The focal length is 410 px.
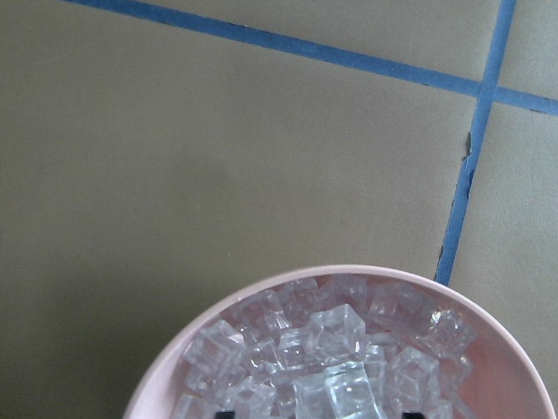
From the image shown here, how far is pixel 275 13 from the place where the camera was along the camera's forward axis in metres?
0.265

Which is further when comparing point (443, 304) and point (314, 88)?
point (314, 88)

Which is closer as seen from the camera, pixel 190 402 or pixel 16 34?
pixel 190 402

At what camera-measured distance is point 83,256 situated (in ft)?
0.889

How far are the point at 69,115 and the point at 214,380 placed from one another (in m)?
0.187

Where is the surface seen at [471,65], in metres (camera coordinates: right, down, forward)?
(0.128, -0.095, 0.272)

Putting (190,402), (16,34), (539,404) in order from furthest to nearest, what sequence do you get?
(16,34)
(190,402)
(539,404)

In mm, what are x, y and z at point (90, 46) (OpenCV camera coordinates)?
(-119, -104, 262)

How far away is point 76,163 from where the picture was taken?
26.7 cm

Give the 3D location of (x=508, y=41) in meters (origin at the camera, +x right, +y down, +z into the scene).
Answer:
(0.152, -0.112, 0.272)

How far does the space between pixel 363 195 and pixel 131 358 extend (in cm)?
18.9

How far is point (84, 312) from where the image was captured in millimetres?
273

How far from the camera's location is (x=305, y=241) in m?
0.276

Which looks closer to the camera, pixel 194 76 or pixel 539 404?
pixel 539 404

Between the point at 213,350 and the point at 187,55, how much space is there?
7.12 inches

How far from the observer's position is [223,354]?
0.218m

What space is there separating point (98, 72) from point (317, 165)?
0.152 m

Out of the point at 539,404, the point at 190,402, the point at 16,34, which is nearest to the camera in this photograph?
the point at 539,404

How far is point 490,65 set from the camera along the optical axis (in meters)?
0.272

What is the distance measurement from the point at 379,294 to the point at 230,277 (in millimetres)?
103

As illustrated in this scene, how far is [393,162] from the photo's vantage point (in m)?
0.274

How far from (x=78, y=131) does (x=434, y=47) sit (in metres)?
0.237

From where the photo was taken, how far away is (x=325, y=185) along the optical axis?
0.274 metres
